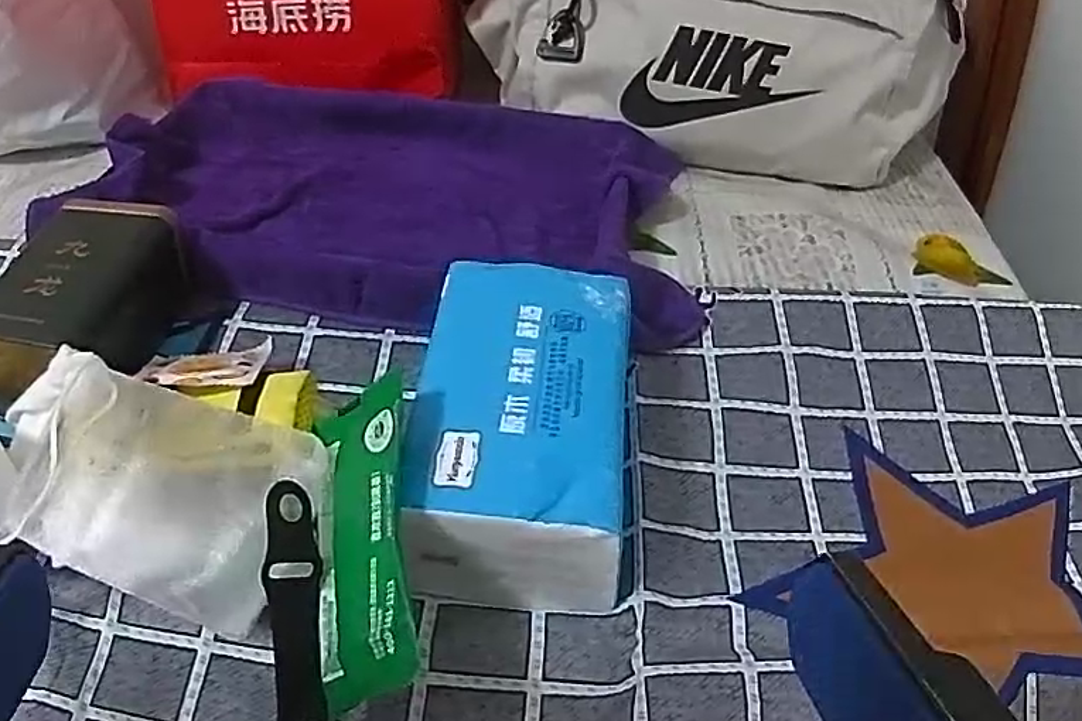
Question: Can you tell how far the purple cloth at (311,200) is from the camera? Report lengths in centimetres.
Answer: roughly 57.3cm

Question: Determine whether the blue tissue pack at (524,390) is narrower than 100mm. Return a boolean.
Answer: true

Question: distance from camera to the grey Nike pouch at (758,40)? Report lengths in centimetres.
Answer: roughly 55.2cm

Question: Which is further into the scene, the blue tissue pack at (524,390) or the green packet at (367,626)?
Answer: the blue tissue pack

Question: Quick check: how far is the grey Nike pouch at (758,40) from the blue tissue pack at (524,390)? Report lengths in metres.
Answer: roughly 0.355m

